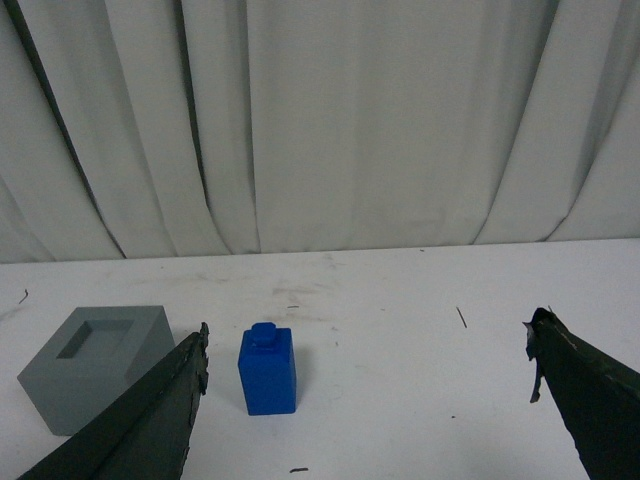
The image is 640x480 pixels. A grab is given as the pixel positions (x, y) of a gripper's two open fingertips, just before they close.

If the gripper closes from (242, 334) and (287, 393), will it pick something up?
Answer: Yes

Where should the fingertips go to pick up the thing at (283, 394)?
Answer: [[231, 361], [303, 358]]

